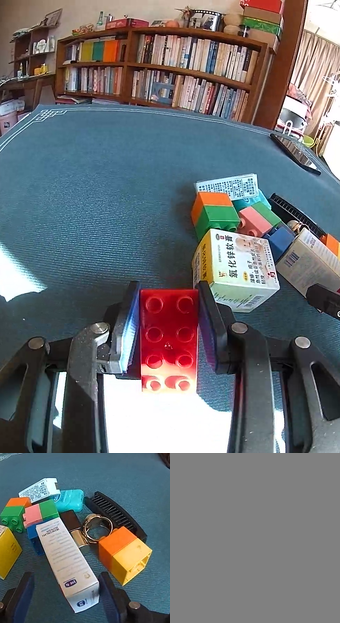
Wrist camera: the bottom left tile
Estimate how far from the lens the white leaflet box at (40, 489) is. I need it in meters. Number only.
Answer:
0.187
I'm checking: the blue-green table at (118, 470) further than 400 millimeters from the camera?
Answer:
No
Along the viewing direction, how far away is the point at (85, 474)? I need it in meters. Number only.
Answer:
0.279
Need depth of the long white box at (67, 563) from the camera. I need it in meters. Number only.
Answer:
0.106
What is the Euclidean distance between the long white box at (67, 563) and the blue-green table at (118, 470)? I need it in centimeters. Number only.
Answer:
24.3
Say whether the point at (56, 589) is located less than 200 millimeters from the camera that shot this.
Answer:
Yes
